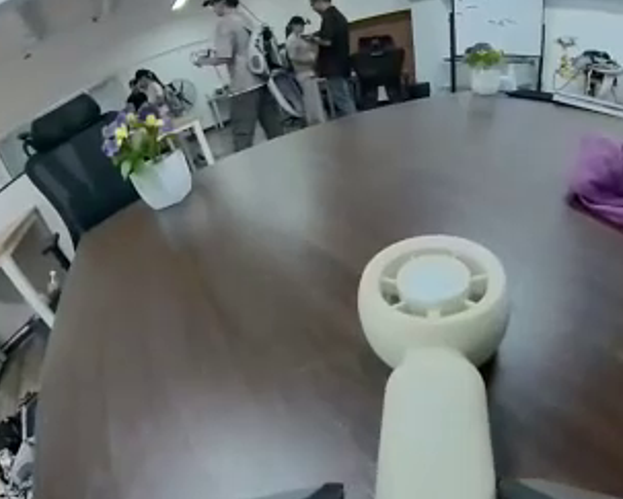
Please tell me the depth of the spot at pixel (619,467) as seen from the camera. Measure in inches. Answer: 2.4
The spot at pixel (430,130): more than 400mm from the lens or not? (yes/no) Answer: Yes
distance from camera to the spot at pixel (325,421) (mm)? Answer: 131
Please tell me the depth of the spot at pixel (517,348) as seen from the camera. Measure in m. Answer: 0.128
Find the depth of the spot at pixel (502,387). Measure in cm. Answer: 11.3
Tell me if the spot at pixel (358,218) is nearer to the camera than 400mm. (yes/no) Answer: Yes
